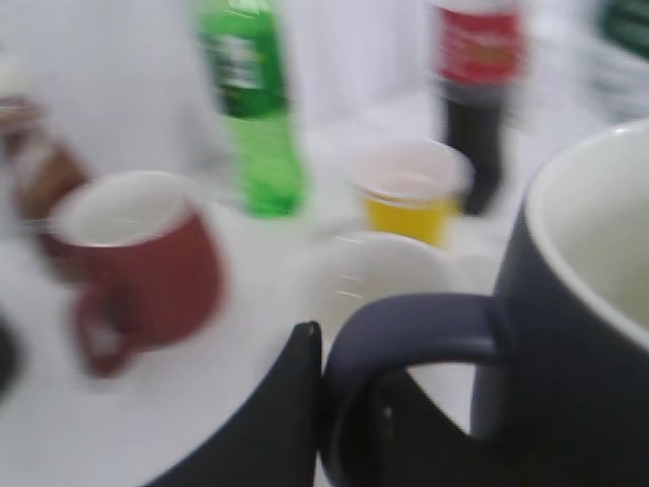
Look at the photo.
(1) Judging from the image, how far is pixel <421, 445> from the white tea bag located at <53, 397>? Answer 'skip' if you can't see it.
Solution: skip
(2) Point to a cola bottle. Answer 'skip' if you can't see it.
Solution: <477, 91>
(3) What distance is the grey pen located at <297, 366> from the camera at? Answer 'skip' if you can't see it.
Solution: skip
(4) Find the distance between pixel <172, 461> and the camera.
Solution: 261 millimeters.
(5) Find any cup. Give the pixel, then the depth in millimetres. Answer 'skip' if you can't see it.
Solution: <578, 305>, 70 millimeters
